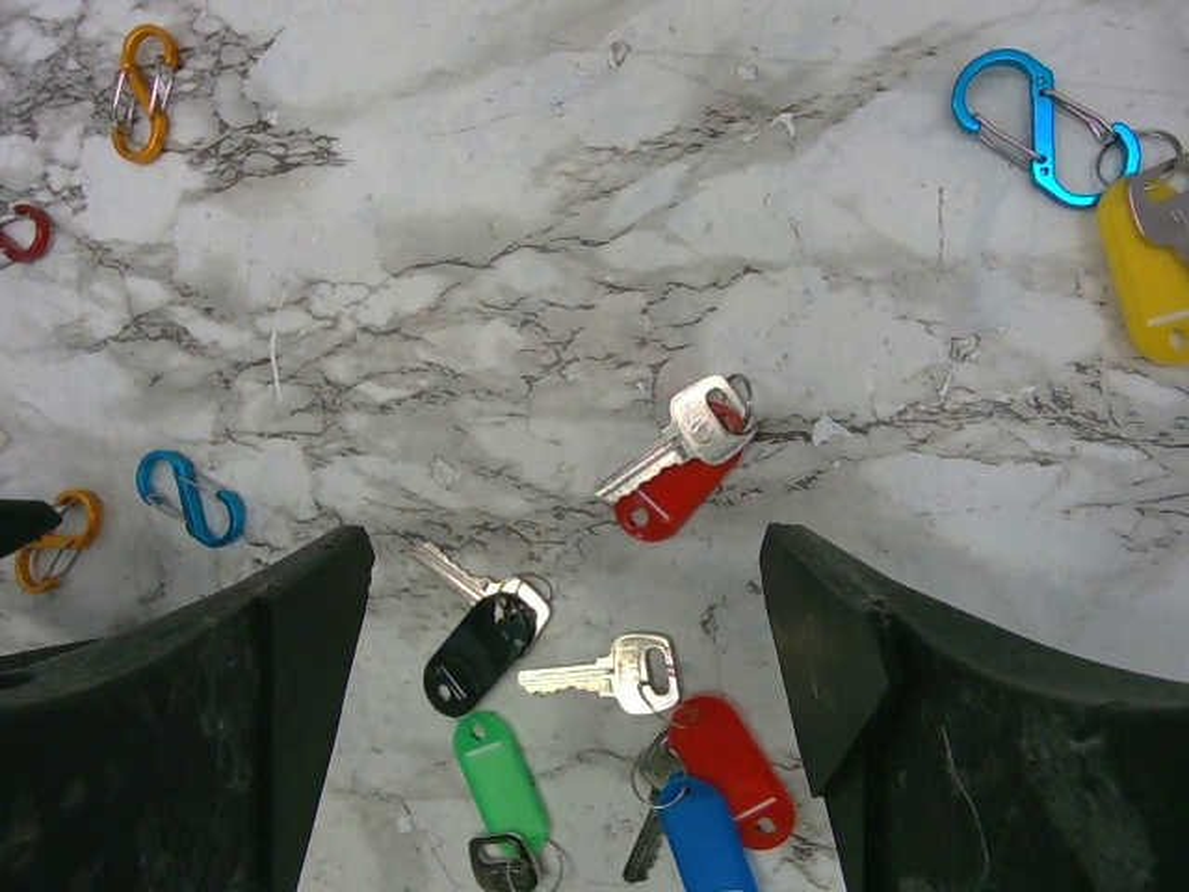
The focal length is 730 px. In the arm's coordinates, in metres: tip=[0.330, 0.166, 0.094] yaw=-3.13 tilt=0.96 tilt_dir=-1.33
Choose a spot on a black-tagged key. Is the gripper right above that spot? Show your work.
Black-tagged key: at (493, 632)
Spot straight below the gripper: (650, 518)
Error right in the image ~ -0.051 m
Error up in the image ~ -0.036 m
Image right, in the arm's axes = (cos(yaw), sin(yaw)) = (cos(-3.13), sin(-3.13)) = (-1.000, -0.012)
Image up, in the arm's axes = (-sin(yaw), cos(yaw)) = (0.012, -1.000)
Move = error right * image right + error up * image up = -0.051 * (-1.000, -0.012) + (-0.036) * (0.012, -1.000) = (0.051, 0.037) m
Target = tip + move = (0.330, 0.166) + (0.051, 0.037) = (0.381, 0.203) m
Distance to move = sqrt(0.051**2 + 0.037**2) = 0.063 m
Lined up (within 0.02 m)? 0.063 >= 0.02, so no
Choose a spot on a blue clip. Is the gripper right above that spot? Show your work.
Blue clip: at (192, 484)
Spot straight below the gripper: (650, 518)
Error right in the image ~ -0.174 m
Error up in the image ~ 0.012 m
Image right, in the arm's axes = (cos(yaw), sin(yaw)) = (cos(-3.13), sin(-3.13)) = (-1.000, -0.012)
Image up, in the arm's axes = (-sin(yaw), cos(yaw)) = (0.012, -1.000)
Move = error right * image right + error up * image up = -0.174 * (-1.000, -0.012) + 0.012 * (0.012, -1.000) = (0.174, -0.010) m
Target = tip + move = (0.330, 0.166) + (0.174, -0.010) = (0.504, 0.156) m
Distance to move = sqrt(0.174**2 + (-0.010)**2) = 0.174 m
Lined up (within 0.02 m)? 0.174 >= 0.02, so no
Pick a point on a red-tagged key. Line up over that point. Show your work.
Red-tagged key: at (716, 747)
Spot straight below the gripper: (650, 518)
Error right in the image ~ 0.019 m
Error up in the image ~ -0.067 m
Image right, in the arm's axes = (cos(yaw), sin(yaw)) = (cos(-3.13), sin(-3.13)) = (-1.000, -0.012)
Image up, in the arm's axes = (-sin(yaw), cos(yaw)) = (0.012, -1.000)
Move = error right * image right + error up * image up = 0.019 * (-1.000, -0.012) + (-0.067) * (0.012, -1.000) = (-0.020, 0.067) m
Target = tip + move = (0.330, 0.166) + (-0.020, 0.067) = (0.310, 0.233) m
Distance to move = sqrt((-0.020)**2 + 0.067**2) = 0.070 m
Already lined up (within 0.02 m)? 0.070 >= 0.02, so no
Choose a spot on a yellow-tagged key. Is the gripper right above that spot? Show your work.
Yellow-tagged key: at (1149, 274)
Spot straight below the gripper: (650, 518)
Error right in the image ~ 0.130 m
Error up in the image ~ 0.062 m
Image right, in the arm's axes = (cos(yaw), sin(yaw)) = (cos(-3.13), sin(-3.13)) = (-1.000, -0.012)
Image up, in the arm's axes = (-sin(yaw), cos(yaw)) = (0.012, -1.000)
Move = error right * image right + error up * image up = 0.130 * (-1.000, -0.012) + 0.062 * (0.012, -1.000) = (-0.129, -0.064) m
Target = tip + move = (0.330, 0.166) + (-0.129, -0.064) = (0.201, 0.102) m
Distance to move = sqrt((-0.129)**2 + (-0.064)**2) = 0.144 m
Lined up (within 0.02 m)? 0.144 >= 0.02, so no
